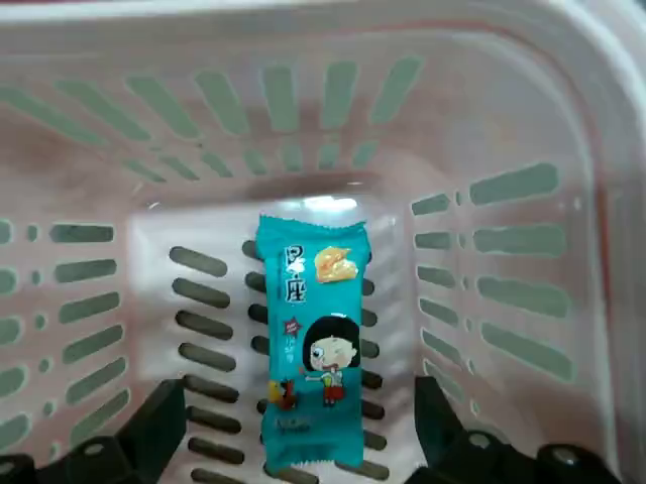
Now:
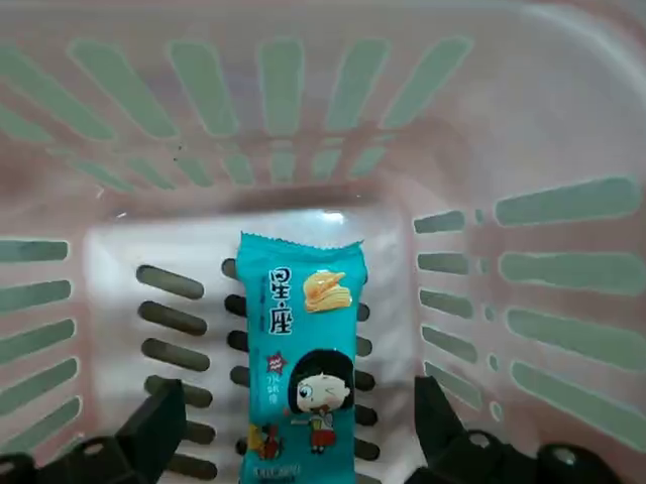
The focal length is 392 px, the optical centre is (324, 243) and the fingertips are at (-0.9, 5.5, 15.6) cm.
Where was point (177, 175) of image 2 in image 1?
[202, 168]
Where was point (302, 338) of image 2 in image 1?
[314, 306]
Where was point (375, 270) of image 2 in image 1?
[379, 249]
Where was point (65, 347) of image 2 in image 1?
[113, 315]
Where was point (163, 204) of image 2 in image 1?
[191, 193]
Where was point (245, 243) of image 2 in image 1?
[263, 225]
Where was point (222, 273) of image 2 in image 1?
[243, 253]
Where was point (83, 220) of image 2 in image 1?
[125, 207]
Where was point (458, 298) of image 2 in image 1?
[444, 271]
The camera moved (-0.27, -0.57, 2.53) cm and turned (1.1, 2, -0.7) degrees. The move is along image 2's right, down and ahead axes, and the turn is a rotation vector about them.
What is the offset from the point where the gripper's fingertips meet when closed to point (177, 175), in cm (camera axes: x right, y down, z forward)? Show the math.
Match in image 1: (202, 168)
Lens distortion: small, but the parallax is too slight for a reliable depth
Estimated depth ≈ 16.0 cm
Right of the camera = (x - centre x) * depth / focal length = (177 - 324) * 16.0 / 392 = -6.0 cm
Down from the camera = (y - centre y) * depth / focal length = (175 - 243) * 16.0 / 392 = -2.8 cm
From the fingertips = (right, down, depth) - fingertips = (-6.0, -2.8, 16.0) - (-0.9, 5.5, 15.6) = (-5.1, -8.3, 0.4) cm
Would the fingertips close on that exact spot? no
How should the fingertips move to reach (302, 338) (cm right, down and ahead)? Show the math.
Match in image 1: (314, 306)
Lens distortion: small
Without the rotation = (314, 306) rotated by (-1.1, -2, 0.7) degrees = (299, 314)
Parallax in y = 314 - 338 = -24 px
Pixels from centre = 314 - 243 = 71 px
Depth = (focal length * move down - pixels from centre * move ahead) / parallax = (392 * (-0.57) - 71 * 2.53) / (-24) = (-223.44 - 179.63) / (-24) = -403.07 / (-24) = 16.8 cm
Right of the camera = (x - centre x) * depth / focal length = (302 - 324) * 16.8 / 392 = -0.9 cm
Down from the camera = (y - centre y) * depth / focal length = (338 - 243) * 16.8 / 392 = 4.1 cm
From the fingertips = (right, down, depth) - fingertips = (-0.9, 4.1, 16.8) - (-0.9, 5.5, 15.6) = (0.0, -1.4, 1.2) cm
Would the fingertips close on that exact spot? maybe
